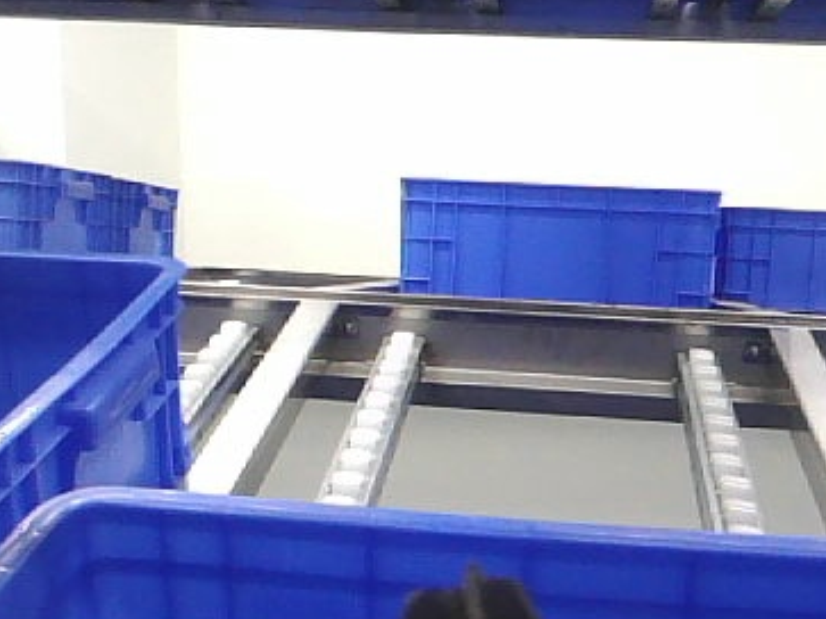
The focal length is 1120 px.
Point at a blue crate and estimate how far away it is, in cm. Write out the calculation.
Pixel: (629, 246)
Endpoints: (403, 236), (715, 250)
Size in the image = √((715 − 403)² + (250 − 236)²) = 312 px
Physical size ≈ 41.9 cm
Depth = focal length × physical size ÷ size in the image = 1120 × 41.9 ÷ 312 = 150.4 cm
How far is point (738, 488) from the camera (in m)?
0.87
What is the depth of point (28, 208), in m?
1.58
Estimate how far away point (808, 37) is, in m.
2.00
